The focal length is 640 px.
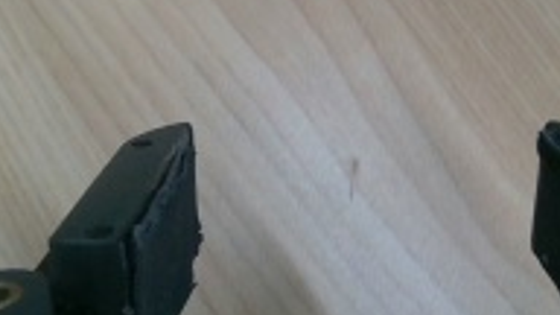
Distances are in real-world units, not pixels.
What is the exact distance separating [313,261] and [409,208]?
29 mm

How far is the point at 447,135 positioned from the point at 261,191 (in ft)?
0.175

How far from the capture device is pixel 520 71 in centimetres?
17.8

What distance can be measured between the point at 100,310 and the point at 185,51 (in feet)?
0.303

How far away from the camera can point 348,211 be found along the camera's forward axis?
15.3cm

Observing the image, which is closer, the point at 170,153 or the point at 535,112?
the point at 170,153

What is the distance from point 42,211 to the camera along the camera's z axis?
0.443 ft

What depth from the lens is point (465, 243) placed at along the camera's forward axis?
0.521 ft

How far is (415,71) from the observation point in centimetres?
16.9

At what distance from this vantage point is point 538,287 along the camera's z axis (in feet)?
0.528

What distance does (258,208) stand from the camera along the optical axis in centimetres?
14.7

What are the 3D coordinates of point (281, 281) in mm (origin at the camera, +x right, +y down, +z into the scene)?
(1, 28, 144)

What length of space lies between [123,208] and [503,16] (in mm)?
143

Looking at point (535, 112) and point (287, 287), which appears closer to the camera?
point (287, 287)

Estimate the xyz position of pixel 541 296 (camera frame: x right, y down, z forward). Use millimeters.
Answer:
(67, 35, 160)

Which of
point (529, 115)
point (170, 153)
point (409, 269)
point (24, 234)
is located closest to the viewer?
point (170, 153)

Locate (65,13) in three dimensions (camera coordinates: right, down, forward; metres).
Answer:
(-0.049, -0.034, 0.148)

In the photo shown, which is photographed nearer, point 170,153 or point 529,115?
point 170,153

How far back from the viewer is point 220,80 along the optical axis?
15.3 centimetres

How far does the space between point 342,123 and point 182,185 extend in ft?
0.237

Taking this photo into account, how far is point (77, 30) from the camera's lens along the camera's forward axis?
5.80 inches

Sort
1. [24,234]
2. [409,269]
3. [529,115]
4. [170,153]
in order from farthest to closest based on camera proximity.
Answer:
[529,115]
[409,269]
[24,234]
[170,153]

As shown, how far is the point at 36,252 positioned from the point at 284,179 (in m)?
0.055
